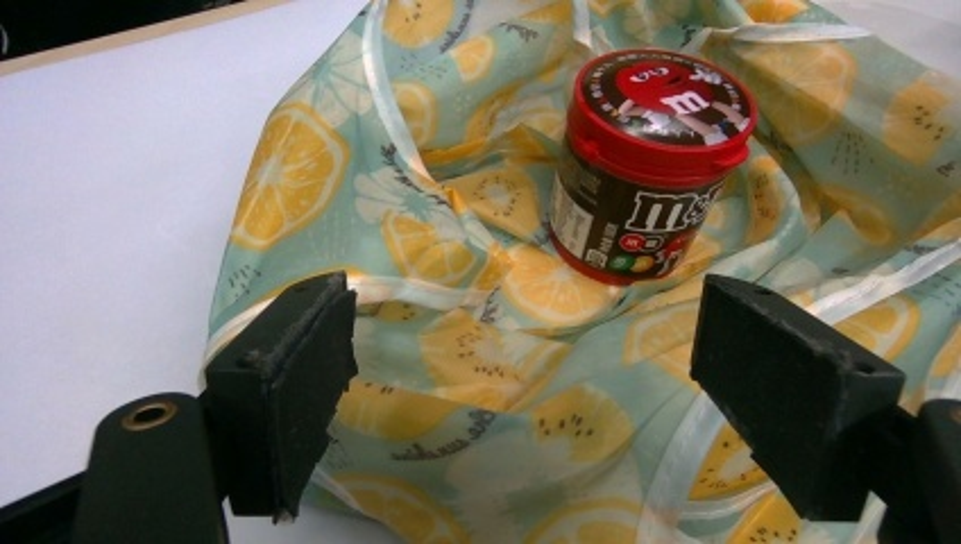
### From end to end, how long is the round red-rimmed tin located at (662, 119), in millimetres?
Roughly 93 millimetres.

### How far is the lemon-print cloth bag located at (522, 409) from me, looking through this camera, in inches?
Roughly 4.3 inches.

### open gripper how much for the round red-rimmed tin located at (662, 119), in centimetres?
Roughly 5.6 centimetres.

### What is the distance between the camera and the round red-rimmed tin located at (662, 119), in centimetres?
Roughly 16.3 centimetres.

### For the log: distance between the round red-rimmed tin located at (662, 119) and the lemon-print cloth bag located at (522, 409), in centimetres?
Roughly 11.0 centimetres.

